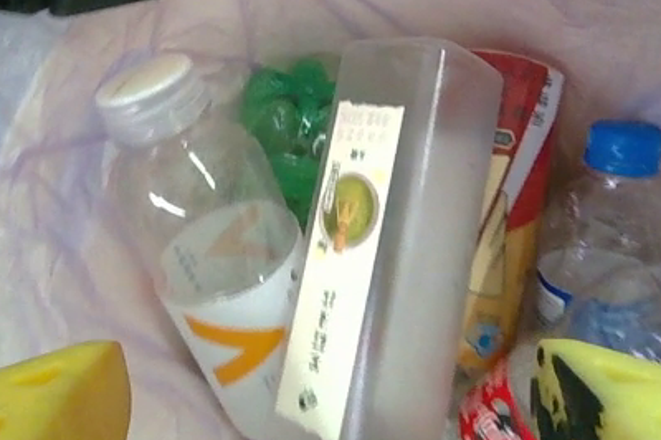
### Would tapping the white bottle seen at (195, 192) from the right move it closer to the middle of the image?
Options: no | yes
no

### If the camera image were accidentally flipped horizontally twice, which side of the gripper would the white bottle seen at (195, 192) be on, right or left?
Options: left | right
left

